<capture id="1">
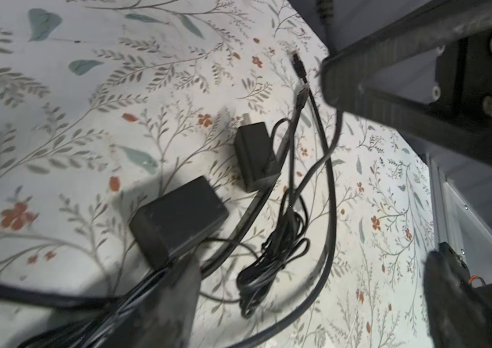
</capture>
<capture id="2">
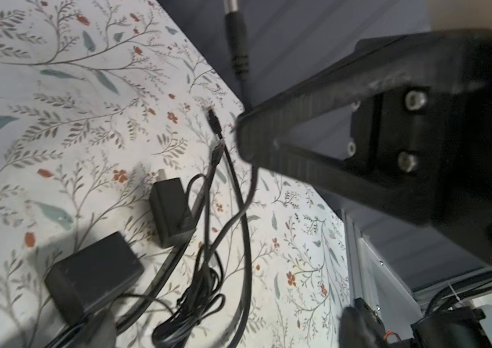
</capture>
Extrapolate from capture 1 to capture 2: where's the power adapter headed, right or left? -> left
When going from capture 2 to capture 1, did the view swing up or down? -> down
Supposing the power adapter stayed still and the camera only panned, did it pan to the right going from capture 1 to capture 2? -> yes
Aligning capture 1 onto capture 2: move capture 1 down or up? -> down
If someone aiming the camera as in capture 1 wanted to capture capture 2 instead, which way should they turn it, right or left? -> right
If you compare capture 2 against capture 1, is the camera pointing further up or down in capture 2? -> up
